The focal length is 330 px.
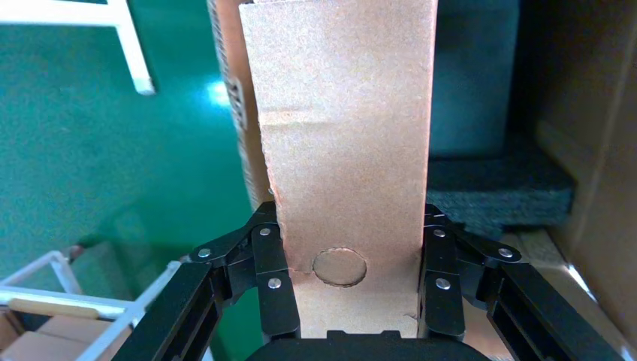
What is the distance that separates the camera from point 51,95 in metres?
0.965

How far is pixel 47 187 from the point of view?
1193 mm

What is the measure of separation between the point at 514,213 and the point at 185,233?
1.067m

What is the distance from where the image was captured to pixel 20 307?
104.8cm

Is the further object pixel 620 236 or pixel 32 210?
pixel 32 210

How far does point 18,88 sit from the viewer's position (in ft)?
3.204

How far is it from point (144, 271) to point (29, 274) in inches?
15.19

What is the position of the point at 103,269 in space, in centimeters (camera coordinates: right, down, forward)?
(-93.8, 37.0, 140.7)

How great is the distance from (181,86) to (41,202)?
0.884 meters

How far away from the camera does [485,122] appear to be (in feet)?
1.425

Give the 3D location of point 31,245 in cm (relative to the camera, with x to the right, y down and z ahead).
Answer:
(-127.3, 27.0, 143.1)

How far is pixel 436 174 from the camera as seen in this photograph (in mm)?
407

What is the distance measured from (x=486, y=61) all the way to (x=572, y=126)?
0.125 m

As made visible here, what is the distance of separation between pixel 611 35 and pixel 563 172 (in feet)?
0.461

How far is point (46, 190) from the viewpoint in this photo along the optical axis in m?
1.205

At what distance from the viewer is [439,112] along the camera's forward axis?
1.439ft

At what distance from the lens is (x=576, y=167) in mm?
343

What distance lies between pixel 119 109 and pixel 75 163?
32.7 centimetres

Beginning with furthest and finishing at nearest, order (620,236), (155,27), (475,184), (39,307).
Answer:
(39,307)
(155,27)
(475,184)
(620,236)

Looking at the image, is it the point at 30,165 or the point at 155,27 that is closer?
the point at 155,27

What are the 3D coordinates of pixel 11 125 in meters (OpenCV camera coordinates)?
(-1.010, -0.192, 1.064)

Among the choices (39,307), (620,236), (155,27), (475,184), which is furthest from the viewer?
(39,307)

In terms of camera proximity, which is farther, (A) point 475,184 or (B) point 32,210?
(B) point 32,210
